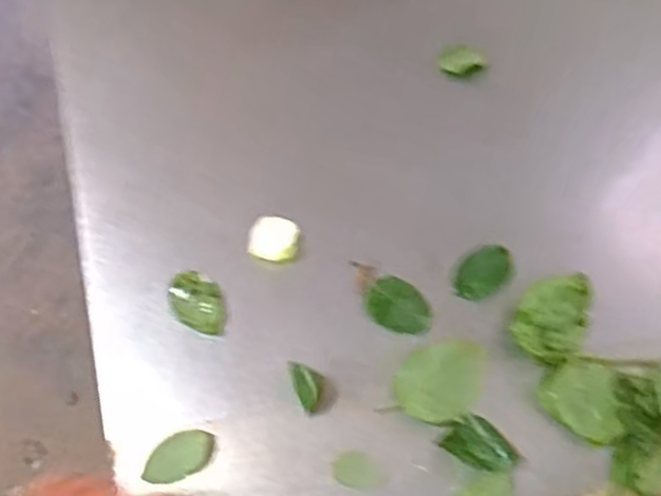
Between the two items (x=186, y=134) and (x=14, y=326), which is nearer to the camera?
(x=186, y=134)

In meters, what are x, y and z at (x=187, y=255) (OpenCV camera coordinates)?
(-0.102, 0.007, 0.573)

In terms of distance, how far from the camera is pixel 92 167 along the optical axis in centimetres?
58.7

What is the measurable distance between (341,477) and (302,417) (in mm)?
49

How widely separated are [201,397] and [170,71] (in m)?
0.241

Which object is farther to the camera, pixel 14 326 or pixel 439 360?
pixel 14 326

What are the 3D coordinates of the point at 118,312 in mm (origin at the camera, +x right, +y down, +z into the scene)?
(-147, 46, 552)

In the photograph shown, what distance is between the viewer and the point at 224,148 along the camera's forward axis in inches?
23.30

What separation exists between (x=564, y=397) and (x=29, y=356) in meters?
0.986

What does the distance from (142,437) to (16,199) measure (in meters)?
0.935

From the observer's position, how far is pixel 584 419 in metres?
0.539

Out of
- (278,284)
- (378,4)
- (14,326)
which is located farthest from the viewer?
(14,326)

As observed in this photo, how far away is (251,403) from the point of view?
20.91 inches

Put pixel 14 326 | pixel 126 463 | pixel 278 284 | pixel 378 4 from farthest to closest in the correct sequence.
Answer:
pixel 14 326 > pixel 378 4 > pixel 278 284 > pixel 126 463

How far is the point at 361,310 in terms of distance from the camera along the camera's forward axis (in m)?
0.562

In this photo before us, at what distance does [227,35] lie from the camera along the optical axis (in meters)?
0.606

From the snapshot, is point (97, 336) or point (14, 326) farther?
point (14, 326)

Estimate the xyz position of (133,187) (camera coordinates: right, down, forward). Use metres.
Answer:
(-0.143, -0.043, 0.587)

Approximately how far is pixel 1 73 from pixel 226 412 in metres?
1.077

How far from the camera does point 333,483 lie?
20.67 inches

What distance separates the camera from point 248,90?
60.2cm

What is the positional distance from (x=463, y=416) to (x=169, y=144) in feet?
0.947

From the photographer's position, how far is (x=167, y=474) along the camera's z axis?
1.670 feet
